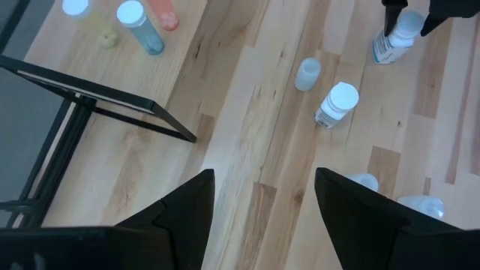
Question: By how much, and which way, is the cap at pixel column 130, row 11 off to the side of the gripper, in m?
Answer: left 0.121

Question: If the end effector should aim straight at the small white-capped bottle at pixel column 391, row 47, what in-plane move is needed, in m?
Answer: right 0.226; up 0.059

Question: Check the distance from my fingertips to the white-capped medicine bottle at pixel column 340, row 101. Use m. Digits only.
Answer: 0.268

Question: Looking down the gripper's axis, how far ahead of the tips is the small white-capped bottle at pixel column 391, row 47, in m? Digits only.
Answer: 0.314

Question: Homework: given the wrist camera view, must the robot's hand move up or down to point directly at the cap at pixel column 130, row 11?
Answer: up

